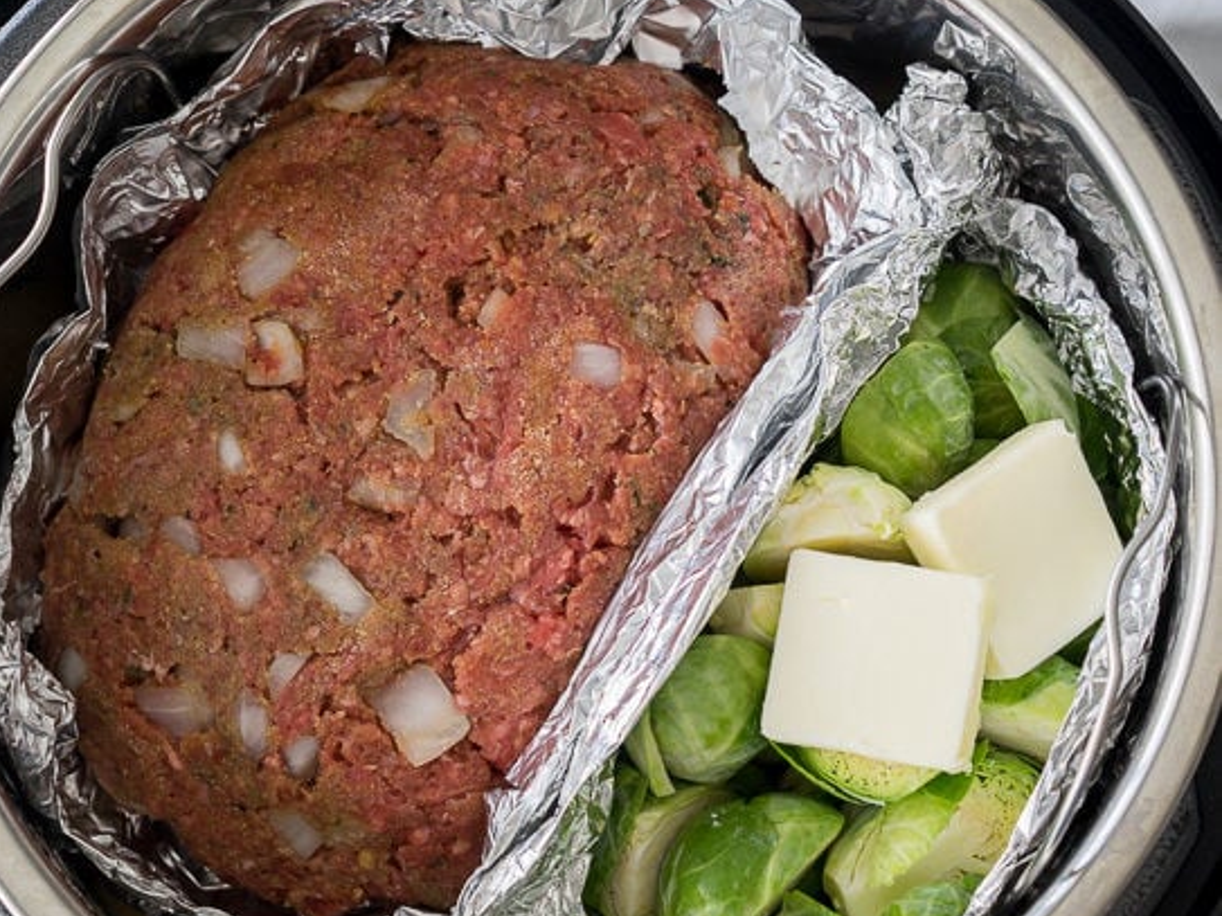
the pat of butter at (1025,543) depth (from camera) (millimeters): 457
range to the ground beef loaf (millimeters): 467
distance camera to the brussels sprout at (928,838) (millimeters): 459
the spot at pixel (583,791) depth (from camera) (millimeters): 457
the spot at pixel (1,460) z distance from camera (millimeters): 488
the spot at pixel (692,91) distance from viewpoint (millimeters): 486
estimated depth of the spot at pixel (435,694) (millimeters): 471
